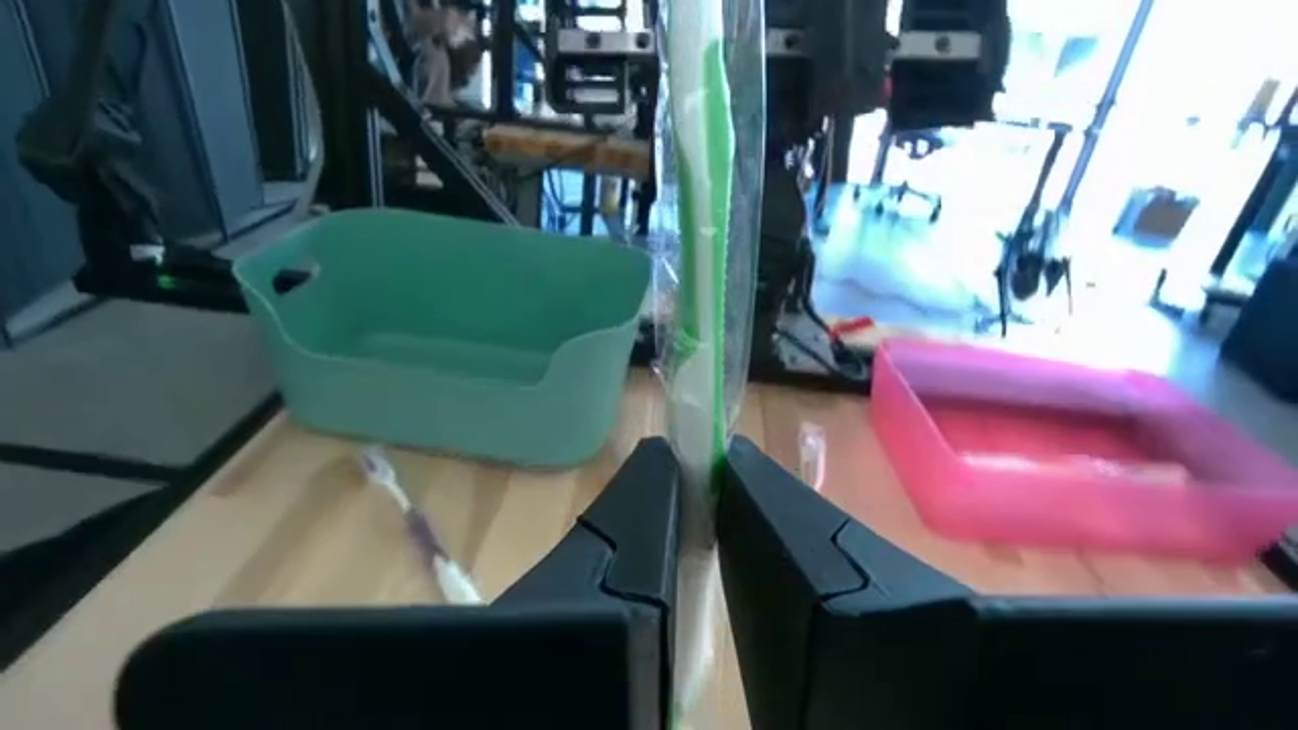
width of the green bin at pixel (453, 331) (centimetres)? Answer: 24.3 cm
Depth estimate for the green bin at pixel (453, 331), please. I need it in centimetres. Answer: 59.2 cm
